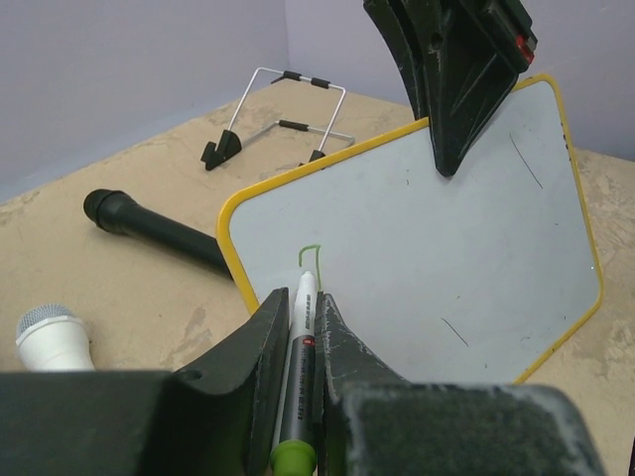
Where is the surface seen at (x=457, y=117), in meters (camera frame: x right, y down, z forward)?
(0.084, -0.078, 0.242)

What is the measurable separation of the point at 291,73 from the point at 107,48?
378 mm

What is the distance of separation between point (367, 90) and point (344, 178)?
24.96 inches

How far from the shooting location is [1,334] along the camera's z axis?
0.346 m

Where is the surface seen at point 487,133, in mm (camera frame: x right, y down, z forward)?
(115, -76, 271)

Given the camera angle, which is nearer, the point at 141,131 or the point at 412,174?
the point at 412,174

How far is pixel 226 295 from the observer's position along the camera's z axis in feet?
1.223

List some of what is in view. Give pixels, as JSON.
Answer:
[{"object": "metal wire stand", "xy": [220, 151]}]

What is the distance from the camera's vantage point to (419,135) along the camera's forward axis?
0.241 metres

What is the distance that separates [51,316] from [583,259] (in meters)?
0.443

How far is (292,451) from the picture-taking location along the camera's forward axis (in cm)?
8.5

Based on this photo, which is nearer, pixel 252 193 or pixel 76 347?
pixel 252 193

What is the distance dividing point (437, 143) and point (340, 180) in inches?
2.90

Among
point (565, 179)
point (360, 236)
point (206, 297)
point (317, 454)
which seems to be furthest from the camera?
point (206, 297)

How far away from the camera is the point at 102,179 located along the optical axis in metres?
0.542

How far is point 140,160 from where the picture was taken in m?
0.582

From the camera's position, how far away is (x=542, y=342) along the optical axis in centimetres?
30.6

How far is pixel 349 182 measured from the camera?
0.216 m
